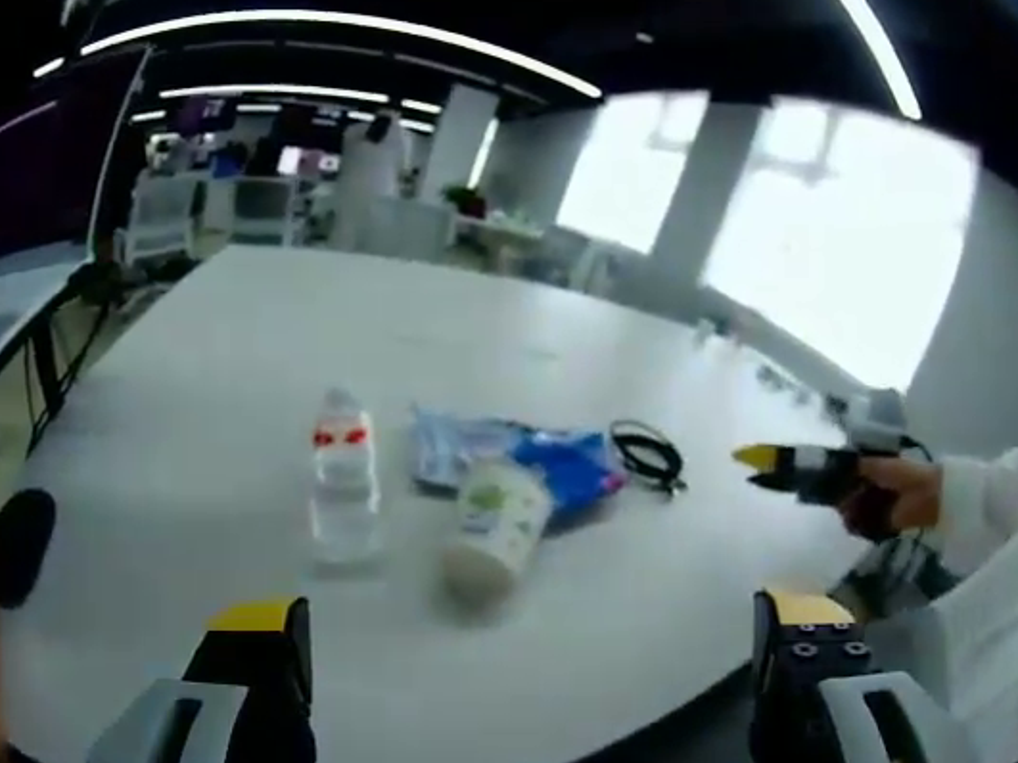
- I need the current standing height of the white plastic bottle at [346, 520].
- Roughly 56 millimetres
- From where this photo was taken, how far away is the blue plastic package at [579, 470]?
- Roughly 383 millimetres
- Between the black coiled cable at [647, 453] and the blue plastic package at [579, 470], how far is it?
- Roughly 180 millimetres
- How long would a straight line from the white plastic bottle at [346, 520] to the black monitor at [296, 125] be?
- Roughly 3469 millimetres
